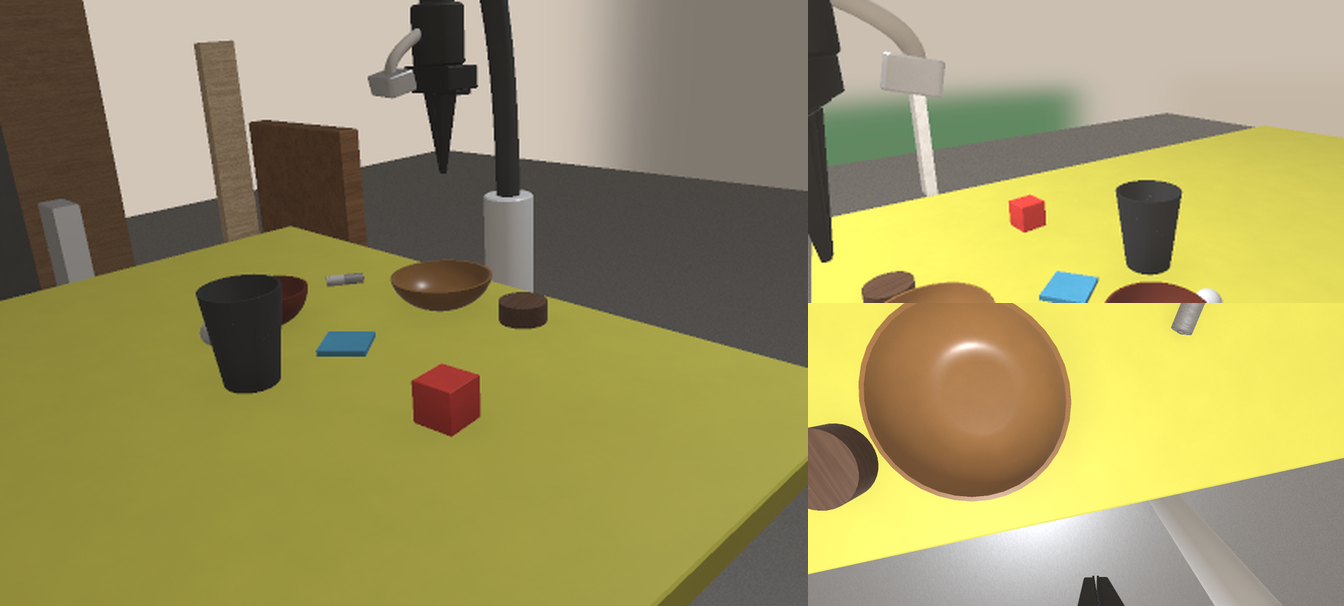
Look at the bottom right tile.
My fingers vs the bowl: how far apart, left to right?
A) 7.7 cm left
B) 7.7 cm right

A)

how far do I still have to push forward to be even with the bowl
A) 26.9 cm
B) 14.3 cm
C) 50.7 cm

B)

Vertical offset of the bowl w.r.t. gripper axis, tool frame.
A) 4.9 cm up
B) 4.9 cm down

A)

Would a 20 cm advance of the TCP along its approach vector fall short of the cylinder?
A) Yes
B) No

B)

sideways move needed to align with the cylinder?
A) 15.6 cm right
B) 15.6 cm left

B)

